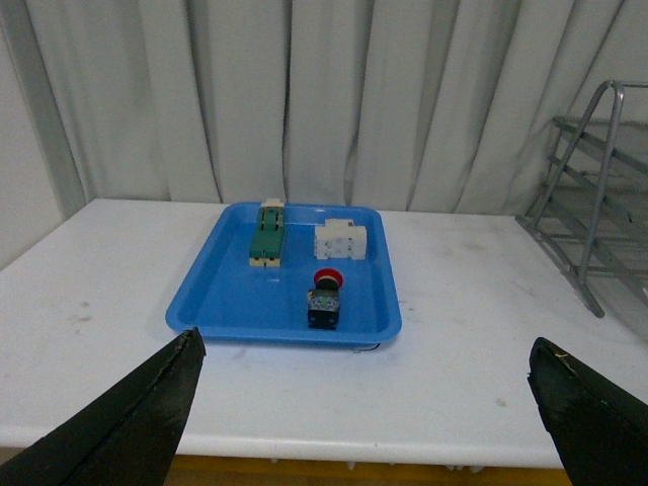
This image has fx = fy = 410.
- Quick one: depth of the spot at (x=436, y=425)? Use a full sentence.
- The z-distance from the camera to the spot at (x=436, y=425) is 37.1 cm.
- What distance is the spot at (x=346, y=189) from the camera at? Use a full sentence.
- The spot at (x=346, y=189) lies at roughly 73.4 cm from the camera.
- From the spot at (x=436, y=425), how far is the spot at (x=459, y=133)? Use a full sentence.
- A string stretched from the spot at (x=436, y=425) to the spot at (x=459, y=133) would measure 47.6 cm.
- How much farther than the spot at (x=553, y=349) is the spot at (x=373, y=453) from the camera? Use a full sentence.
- Compared with the spot at (x=553, y=349), the spot at (x=373, y=453) is farther from the lens by 26.1 cm.
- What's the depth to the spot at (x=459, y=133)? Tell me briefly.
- The spot at (x=459, y=133) sits 66.6 cm from the camera.
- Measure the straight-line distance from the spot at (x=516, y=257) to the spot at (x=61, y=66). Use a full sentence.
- The segment joining the spot at (x=516, y=257) and the spot at (x=61, y=66) has a length of 77.3 cm.
